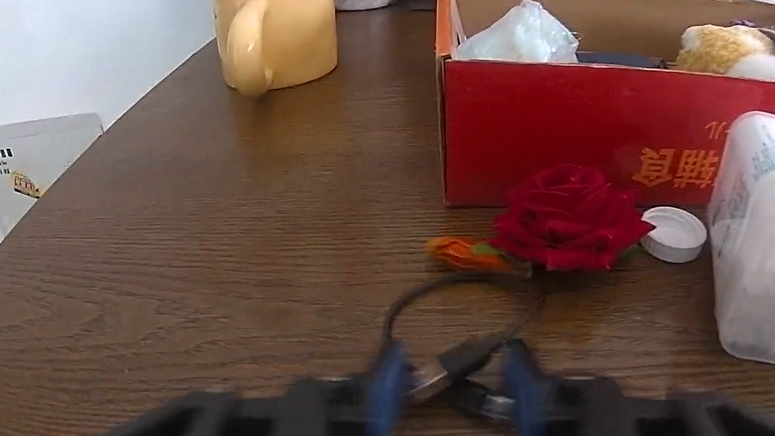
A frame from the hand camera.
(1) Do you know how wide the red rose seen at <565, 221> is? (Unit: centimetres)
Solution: 5.1
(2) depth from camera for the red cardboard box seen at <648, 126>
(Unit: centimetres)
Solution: 21.6
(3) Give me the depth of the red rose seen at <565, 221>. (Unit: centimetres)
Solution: 19.1
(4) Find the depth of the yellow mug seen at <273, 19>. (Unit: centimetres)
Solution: 33.8
